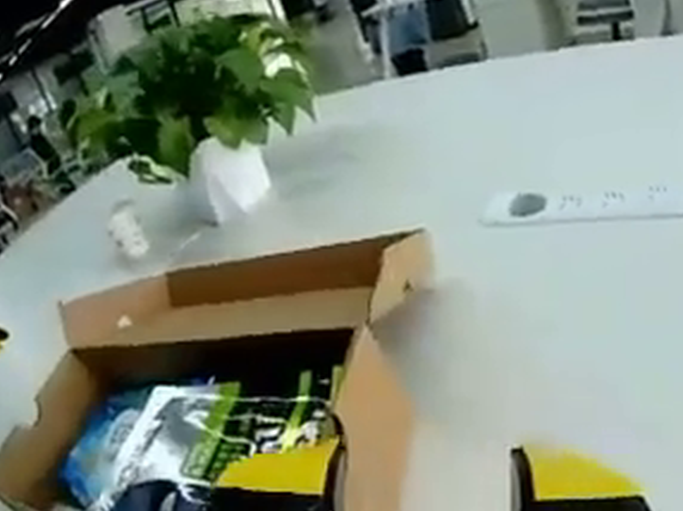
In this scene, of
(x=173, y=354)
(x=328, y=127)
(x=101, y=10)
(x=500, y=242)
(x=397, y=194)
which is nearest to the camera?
(x=173, y=354)

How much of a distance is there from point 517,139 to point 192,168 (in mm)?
455

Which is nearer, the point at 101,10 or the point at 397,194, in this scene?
the point at 397,194

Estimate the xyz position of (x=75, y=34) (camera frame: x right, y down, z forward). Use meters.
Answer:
(-3.486, -2.631, 5.318)

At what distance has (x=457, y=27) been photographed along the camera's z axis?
404.3cm

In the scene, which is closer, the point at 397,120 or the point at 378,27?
the point at 397,120

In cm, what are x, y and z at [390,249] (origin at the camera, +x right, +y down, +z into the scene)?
(3.0, -0.3, 30.5)

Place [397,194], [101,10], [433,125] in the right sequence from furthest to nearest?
[101,10], [433,125], [397,194]

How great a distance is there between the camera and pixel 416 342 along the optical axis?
14.93 inches

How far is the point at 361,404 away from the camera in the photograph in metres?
0.255

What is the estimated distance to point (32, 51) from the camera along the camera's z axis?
16.626ft

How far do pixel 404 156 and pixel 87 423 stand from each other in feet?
1.722

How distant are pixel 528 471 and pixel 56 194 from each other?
5.475 meters

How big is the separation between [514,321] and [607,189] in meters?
0.187

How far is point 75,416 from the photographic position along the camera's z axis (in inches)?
15.10

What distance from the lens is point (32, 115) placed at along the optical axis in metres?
5.166

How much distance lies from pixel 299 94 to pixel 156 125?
0.201 meters

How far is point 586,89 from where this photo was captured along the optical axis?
2.175ft

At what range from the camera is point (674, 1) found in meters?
1.991

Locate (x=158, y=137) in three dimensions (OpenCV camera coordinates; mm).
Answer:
(-251, -152, 639)

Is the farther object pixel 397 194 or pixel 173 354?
pixel 397 194

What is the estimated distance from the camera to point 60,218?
1362 millimetres

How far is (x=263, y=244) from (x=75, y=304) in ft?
0.875
